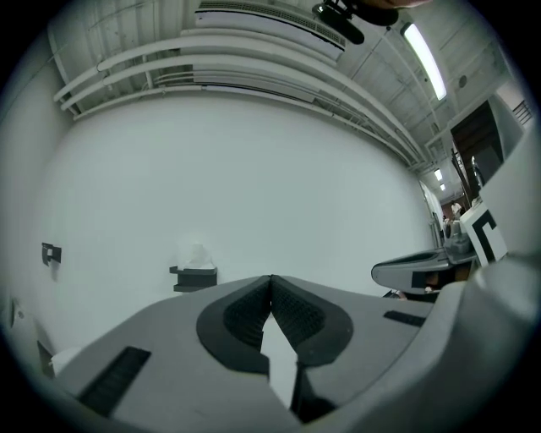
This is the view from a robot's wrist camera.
> What's the depth to the paper holder at pixel (195, 271)? No need to be exact.
The paper holder at pixel (195, 271) sits about 397 mm away.
> Tell me the distance from the camera to the point at (272, 236). No need to be exact.
About 619 mm from the camera.
> What's the camera's distance to the point at (375, 239)? No need to be exact.
Close to 840 mm.
> distance camera the point at (199, 255)
No need to be exact.
Approximately 446 mm.
> Give the depth of the point at (316, 203) relative to the camera. No need to be exact.
The point at (316, 203) sits about 765 mm away.
> The point at (162, 201) closer than 1000 mm to the lens? Answer yes or no.
Yes.
